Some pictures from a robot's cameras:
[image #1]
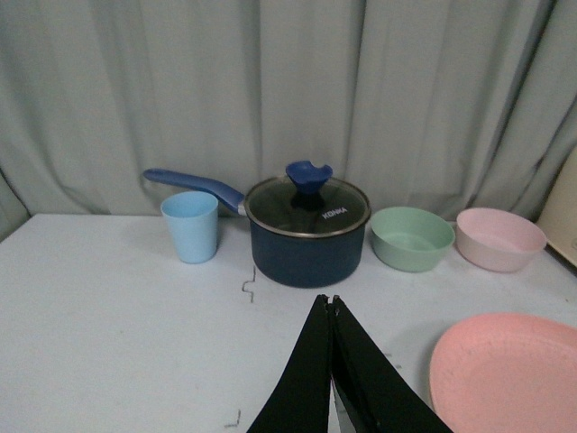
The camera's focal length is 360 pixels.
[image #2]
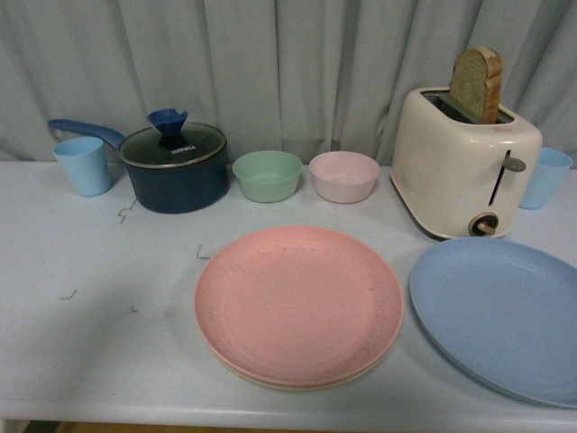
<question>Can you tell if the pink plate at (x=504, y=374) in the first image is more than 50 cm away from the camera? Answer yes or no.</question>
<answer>No</answer>
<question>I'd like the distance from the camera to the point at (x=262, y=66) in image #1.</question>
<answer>Approximately 45.6 cm</answer>
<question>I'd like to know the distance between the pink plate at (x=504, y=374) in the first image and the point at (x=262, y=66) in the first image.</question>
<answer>Approximately 44.1 cm</answer>
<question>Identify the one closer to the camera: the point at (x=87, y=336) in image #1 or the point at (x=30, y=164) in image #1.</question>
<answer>The point at (x=87, y=336) in image #1</answer>
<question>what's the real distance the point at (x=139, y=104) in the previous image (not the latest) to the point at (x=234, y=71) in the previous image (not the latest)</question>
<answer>Approximately 14.5 cm</answer>
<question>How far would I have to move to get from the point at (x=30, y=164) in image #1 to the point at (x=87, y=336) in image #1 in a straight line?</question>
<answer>Approximately 31.1 cm</answer>
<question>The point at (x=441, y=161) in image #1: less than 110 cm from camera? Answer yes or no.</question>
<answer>Yes</answer>
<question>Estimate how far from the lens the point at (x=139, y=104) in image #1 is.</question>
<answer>Approximately 49.9 cm</answer>
